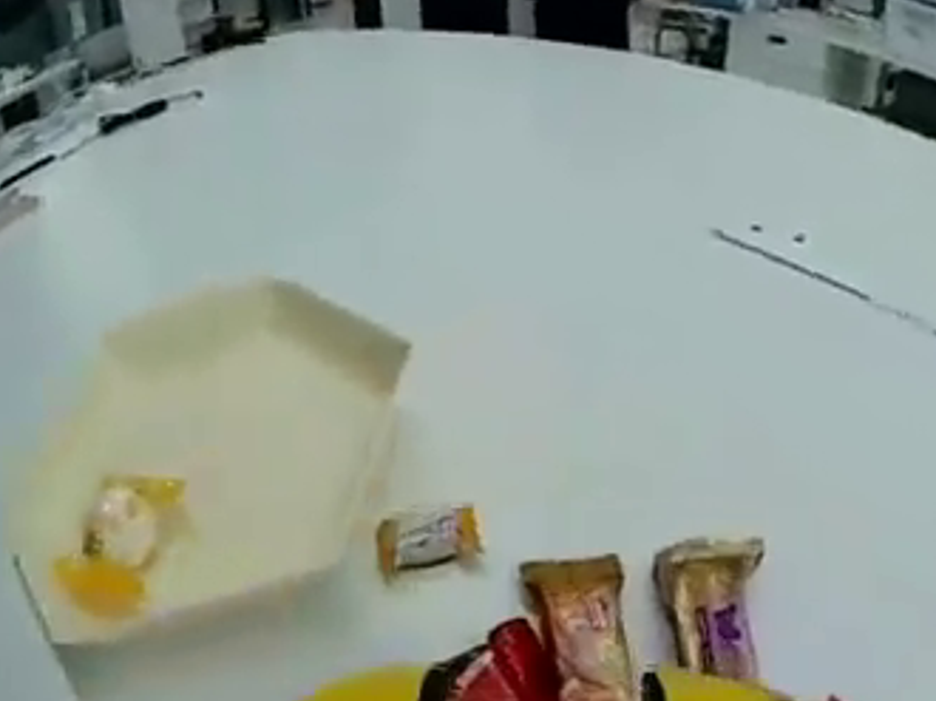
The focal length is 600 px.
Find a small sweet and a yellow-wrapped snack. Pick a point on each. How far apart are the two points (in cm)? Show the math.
Small sweet: at (418, 537), depth ≈ 21.7 cm
Yellow-wrapped snack: at (134, 517), depth ≈ 20.3 cm
Difference across the image ≈ 11.8 cm
Depth difference = 21.7 - 20.3 = 1.4 cm
Distance = √(difference across the image² + depth difference²) = √(11.8² + 1.4²) = 11.9 cm
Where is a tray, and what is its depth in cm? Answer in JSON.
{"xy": [253, 390], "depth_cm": 27.9}
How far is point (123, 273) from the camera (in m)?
0.39
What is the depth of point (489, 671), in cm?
17.9
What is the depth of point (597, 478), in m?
0.25
